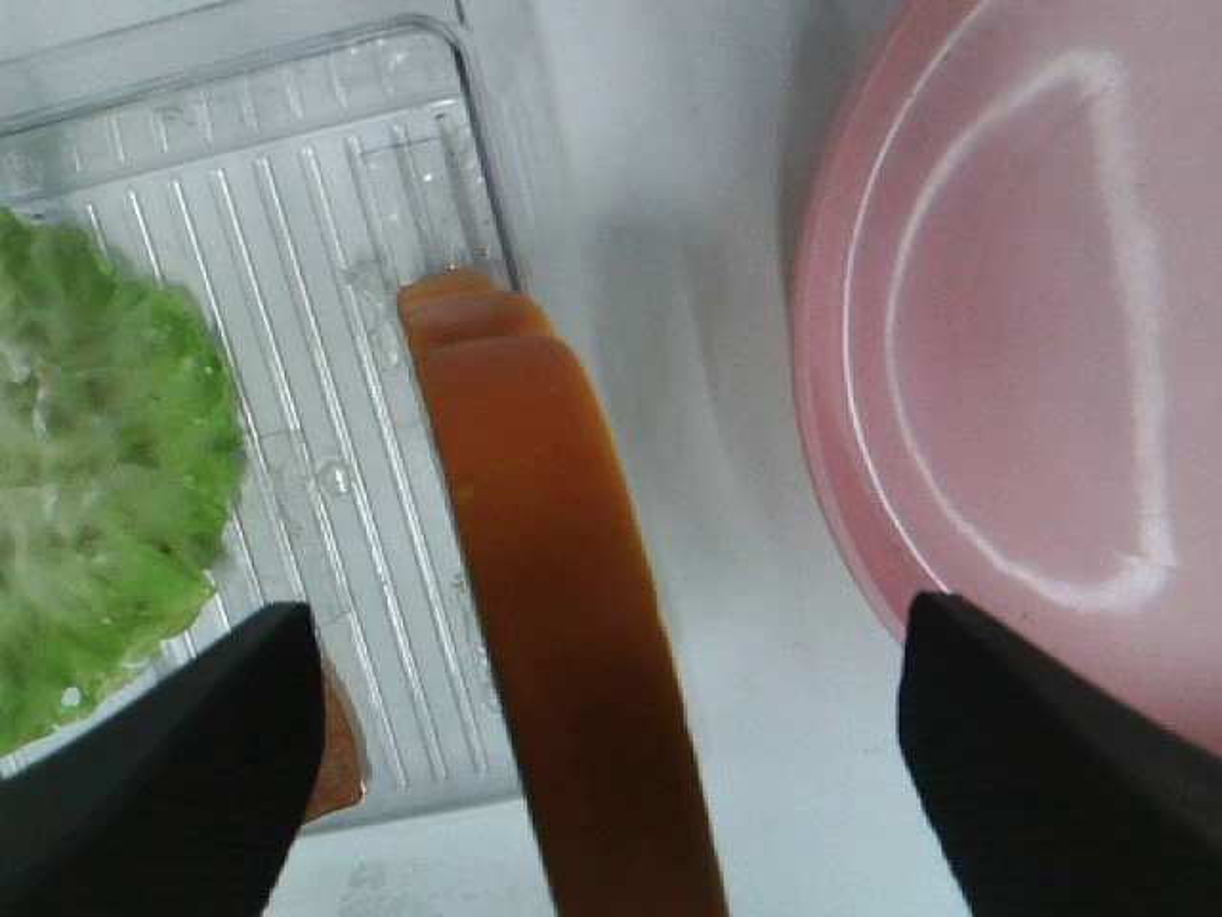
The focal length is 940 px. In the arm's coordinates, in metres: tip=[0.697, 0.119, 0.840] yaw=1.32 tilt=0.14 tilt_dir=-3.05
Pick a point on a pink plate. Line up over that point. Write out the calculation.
Pink plate: at (1007, 306)
Where the gripper would land: (606, 664)
Gap right in the picture ≈ 0.086 m
Gap up in the picture ≈ 0.035 m
Picture right, in the arm's axes = (cos(yaw), sin(yaw)) = (cos(1.32), sin(1.32)) = (0.248, 0.969)
Picture up, in the arm's axes = (-sin(yaw), cos(yaw)) = (-0.969, 0.248)
Move = gap right · picture right + gap up · picture up = 0.086 · (0.248, 0.969) + 0.035 · (-0.969, 0.248) = (-0.013, 0.092) m
New position = tip + move = (0.697, 0.119) + (-0.013, 0.092) = (0.684, 0.211) m
Distance to move = √((-0.013)² + 0.092²) = 0.093 m
Already lined up (within 0.02 m)? 0.093 ≥ 0.02, so no
